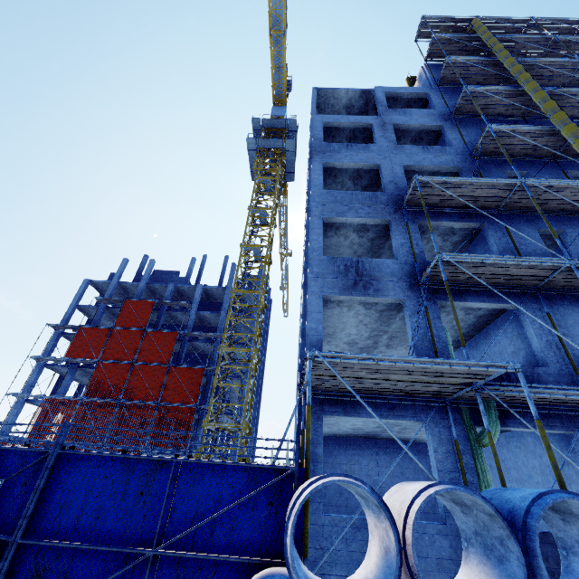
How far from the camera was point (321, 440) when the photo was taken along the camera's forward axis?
778 cm

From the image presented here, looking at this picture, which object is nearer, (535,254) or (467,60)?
(535,254)

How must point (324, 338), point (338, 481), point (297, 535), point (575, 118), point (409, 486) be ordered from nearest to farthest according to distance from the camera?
point (338, 481)
point (409, 486)
point (297, 535)
point (324, 338)
point (575, 118)

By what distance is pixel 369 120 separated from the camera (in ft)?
55.5

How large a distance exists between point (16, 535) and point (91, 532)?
1.04m

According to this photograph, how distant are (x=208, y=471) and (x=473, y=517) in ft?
12.2

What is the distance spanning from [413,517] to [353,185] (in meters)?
15.7

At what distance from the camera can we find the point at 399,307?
11586 millimetres

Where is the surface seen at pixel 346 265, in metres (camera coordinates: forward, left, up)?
(11.04, -2.19, 0.91)

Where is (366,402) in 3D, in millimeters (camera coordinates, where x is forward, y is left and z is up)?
(8312, -2221, -3234)

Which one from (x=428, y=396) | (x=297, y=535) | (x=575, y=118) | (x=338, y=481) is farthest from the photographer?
(x=575, y=118)

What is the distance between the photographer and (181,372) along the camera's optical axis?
102ft

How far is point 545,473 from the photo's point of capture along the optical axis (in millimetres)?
9266

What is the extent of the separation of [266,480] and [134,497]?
6.67 feet

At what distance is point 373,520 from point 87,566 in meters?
3.99

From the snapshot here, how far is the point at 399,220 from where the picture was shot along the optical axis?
40.6 feet

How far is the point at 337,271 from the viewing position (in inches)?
428

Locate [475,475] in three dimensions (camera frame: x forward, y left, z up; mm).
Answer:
(7332, -4709, -4709)

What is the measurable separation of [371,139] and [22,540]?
21026 mm

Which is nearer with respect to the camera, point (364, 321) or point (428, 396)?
point (428, 396)

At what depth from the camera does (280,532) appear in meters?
4.21

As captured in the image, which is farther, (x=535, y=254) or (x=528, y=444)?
(x=535, y=254)

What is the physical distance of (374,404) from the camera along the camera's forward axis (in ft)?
27.1
